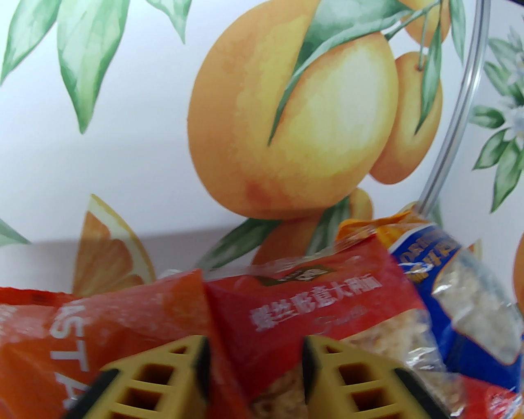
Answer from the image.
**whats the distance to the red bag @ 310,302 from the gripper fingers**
Around 0.049 m, I'd say.

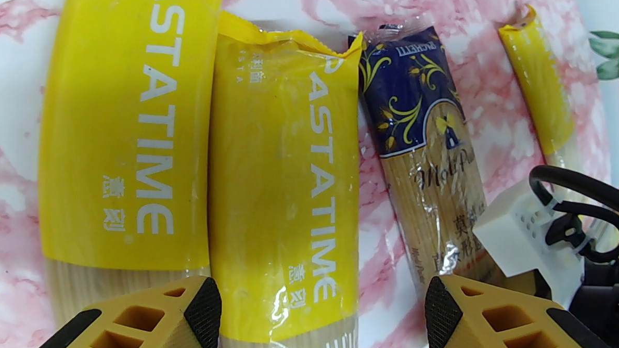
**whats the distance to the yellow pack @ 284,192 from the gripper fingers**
Around 0.065 m, I'd say.

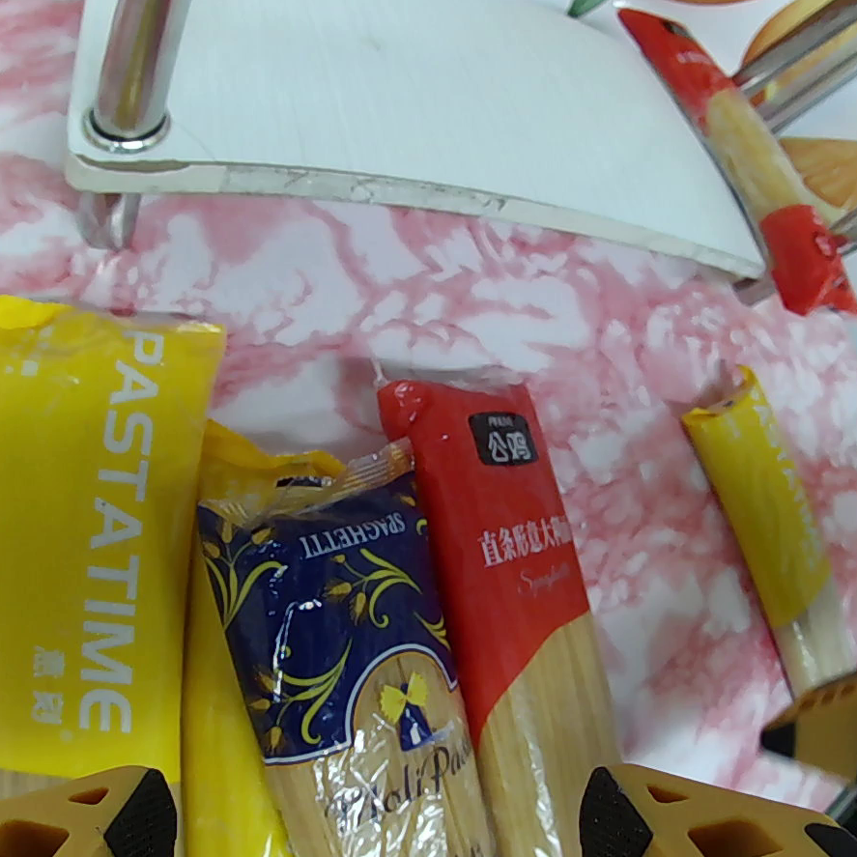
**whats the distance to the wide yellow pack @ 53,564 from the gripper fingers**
Around 0.122 m, I'd say.

